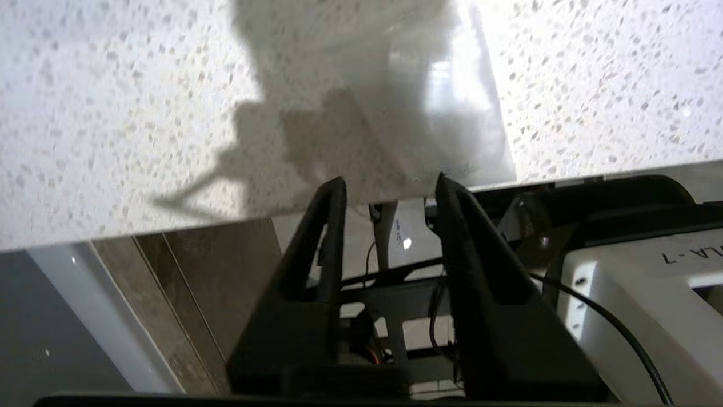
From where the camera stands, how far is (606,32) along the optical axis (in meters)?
0.171

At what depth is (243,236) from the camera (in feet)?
3.174

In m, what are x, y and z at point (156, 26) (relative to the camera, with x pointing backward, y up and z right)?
(-0.165, 0.079, -0.091)

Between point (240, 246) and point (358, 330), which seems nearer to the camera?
point (358, 330)

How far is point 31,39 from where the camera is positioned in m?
0.166

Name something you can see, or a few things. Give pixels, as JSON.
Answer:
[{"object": "clear plastic packet", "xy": [452, 106]}]

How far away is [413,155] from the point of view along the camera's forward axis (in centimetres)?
19.8

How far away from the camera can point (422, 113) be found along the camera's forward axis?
0.186m

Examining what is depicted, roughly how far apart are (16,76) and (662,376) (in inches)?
17.37

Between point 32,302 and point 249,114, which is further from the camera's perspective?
point 32,302

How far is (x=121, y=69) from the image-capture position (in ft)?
0.569

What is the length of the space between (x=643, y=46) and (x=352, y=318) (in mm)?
300

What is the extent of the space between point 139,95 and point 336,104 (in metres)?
0.096

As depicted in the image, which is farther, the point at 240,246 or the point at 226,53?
the point at 240,246

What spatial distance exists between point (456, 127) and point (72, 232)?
8.96 inches

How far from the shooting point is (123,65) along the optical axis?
17.3cm

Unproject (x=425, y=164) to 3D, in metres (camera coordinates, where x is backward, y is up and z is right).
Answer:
(-0.200, 0.021, 0.034)

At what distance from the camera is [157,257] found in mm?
580
